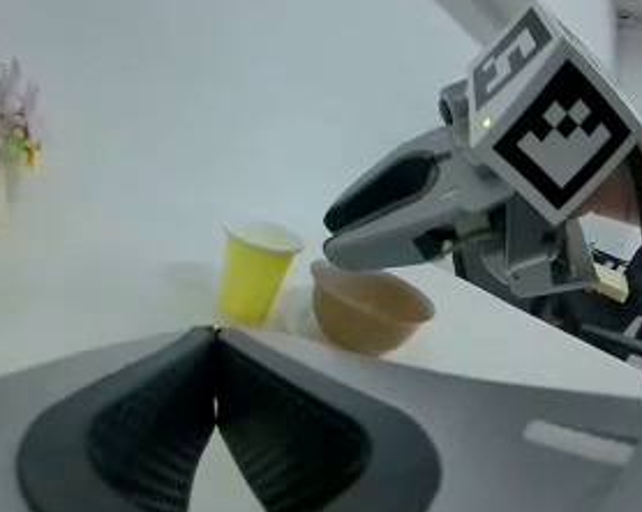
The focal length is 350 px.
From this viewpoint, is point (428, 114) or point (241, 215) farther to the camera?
point (428, 114)

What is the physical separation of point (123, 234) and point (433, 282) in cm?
47.4

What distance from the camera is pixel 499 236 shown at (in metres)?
0.209

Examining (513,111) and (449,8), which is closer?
(513,111)

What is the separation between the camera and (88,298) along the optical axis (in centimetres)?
25.0

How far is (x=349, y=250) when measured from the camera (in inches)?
9.87

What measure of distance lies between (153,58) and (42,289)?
334 mm

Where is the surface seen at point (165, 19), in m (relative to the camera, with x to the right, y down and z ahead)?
(-0.196, -0.314, 0.359)

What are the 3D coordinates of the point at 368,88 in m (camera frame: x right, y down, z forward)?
(0.114, -0.344, 0.695)

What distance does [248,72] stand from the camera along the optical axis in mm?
485

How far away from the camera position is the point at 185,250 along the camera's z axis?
0.398 meters

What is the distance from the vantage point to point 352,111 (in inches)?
27.09

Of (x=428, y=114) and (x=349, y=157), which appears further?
(x=428, y=114)

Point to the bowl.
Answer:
[370, 312]

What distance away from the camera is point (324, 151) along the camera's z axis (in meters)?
0.678

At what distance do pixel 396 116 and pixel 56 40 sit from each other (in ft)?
2.367

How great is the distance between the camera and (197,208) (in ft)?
1.739

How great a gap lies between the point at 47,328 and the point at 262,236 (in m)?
0.196
